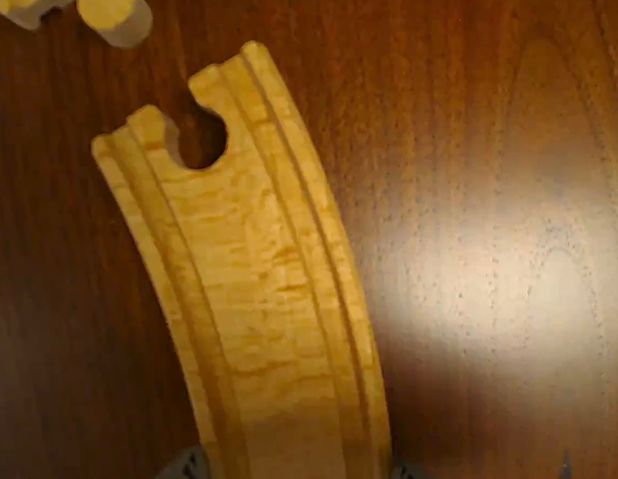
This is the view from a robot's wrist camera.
the surface at column 97, row 131 range from camera: 116 mm
depth to the surface at column 406, row 384: 116 mm
depth to the surface at column 252, row 438: 102 mm
the surface at column 2, row 361 distance from viewpoint: 118 mm
